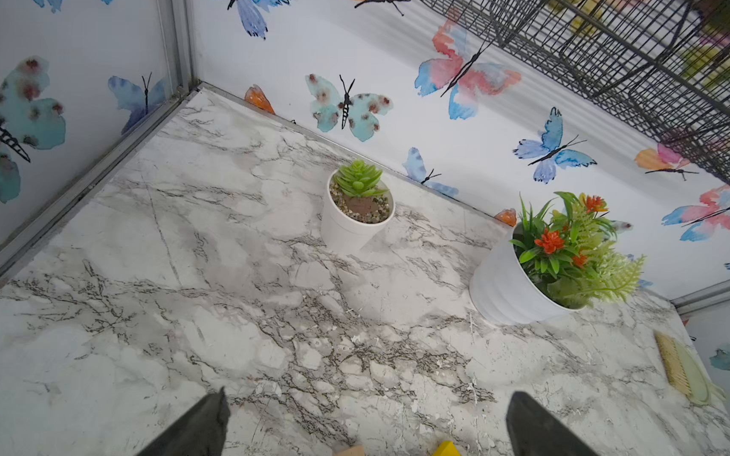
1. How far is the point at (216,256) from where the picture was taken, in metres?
Its depth is about 0.344 m.
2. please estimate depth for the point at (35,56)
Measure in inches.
Approximately 11.8 in.
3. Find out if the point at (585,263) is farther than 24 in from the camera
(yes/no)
No.
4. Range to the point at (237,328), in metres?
Maybe 0.310 m.
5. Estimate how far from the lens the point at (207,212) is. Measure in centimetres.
It's roughly 37.1 cm from the lens.
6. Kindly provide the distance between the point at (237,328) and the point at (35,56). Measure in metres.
Straight line: 0.338 m.
